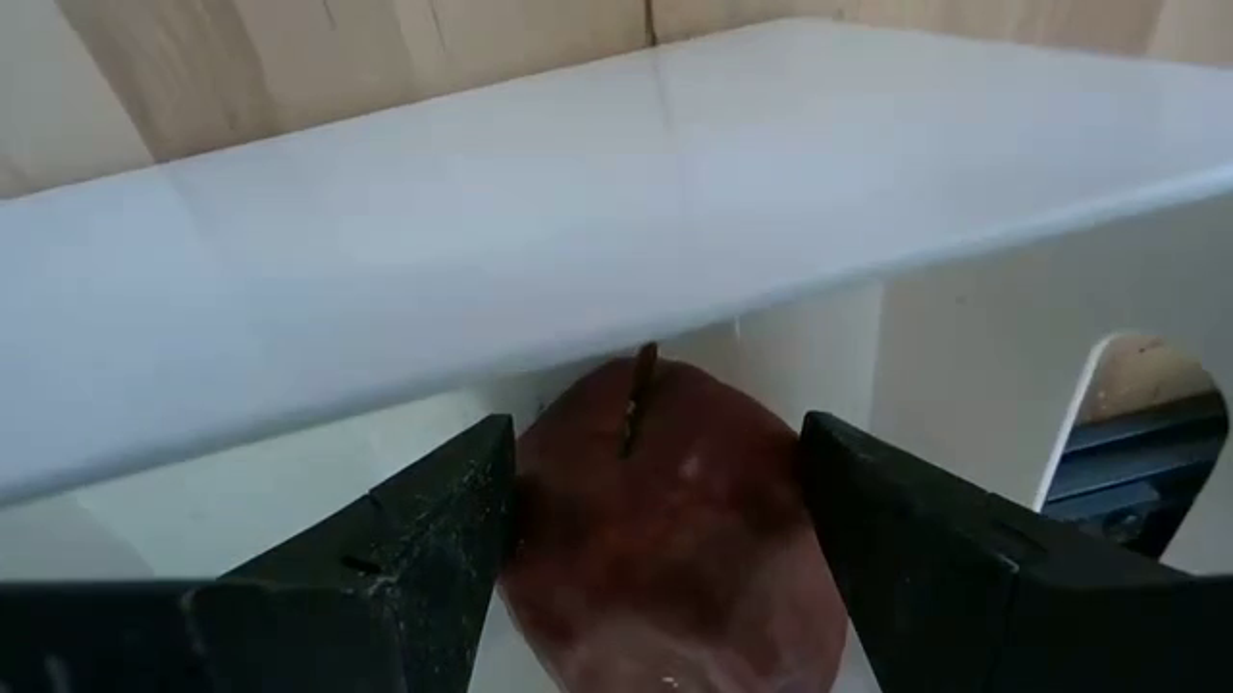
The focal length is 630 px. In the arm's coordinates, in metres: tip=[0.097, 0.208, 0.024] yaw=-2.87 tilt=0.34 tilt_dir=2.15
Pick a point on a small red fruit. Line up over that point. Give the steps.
Small red fruit: at (663, 520)
Going straight down, the gripper lands at: (677, 454)
Gap right in the image: about -0.005 m
Gap up in the image: about 0.004 m
Image right, in the arm's axes = (cos(yaw), sin(yaw)) = (cos(-2.87), sin(-2.87)) = (-0.963, -0.268)
Image up, in the arm's axes = (-sin(yaw), cos(yaw)) = (0.268, -0.963)
Move = gap right * image right + gap up * image up = -0.005 * (-0.963, -0.268) + 0.004 * (0.268, -0.963) = (0.006, -0.003) m
New position = tip + move = (0.097, 0.208) + (0.006, -0.003) = (0.103, 0.205) m
Length of the move = sqrt(0.006^2 + (-0.003)^2) = 0.007 m
Lined up already (within 0.02 m)? 0.007 < 0.02, so yes
